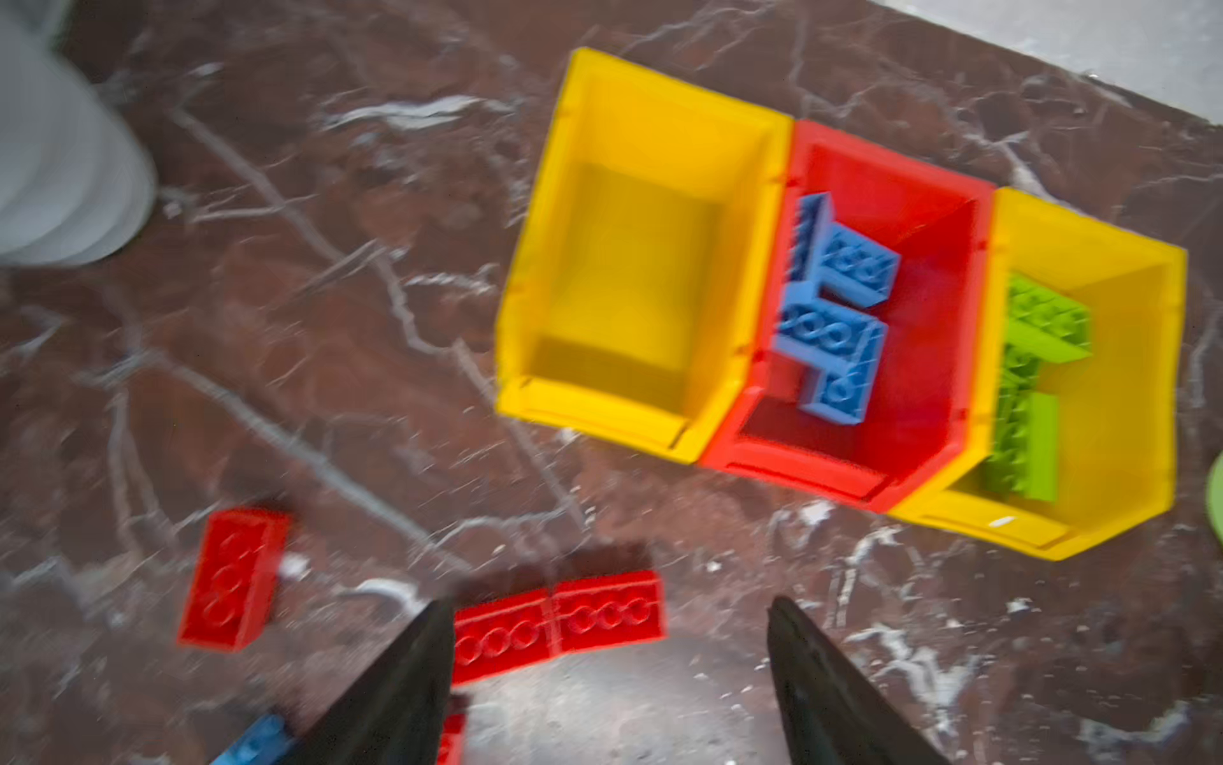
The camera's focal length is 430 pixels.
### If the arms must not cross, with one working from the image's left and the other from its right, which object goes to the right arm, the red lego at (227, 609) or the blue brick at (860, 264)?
the blue brick

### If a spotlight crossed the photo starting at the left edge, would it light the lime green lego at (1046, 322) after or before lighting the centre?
after

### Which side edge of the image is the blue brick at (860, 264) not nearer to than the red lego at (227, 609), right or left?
left

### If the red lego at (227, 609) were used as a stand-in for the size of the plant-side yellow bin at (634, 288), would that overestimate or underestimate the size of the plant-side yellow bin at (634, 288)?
underestimate

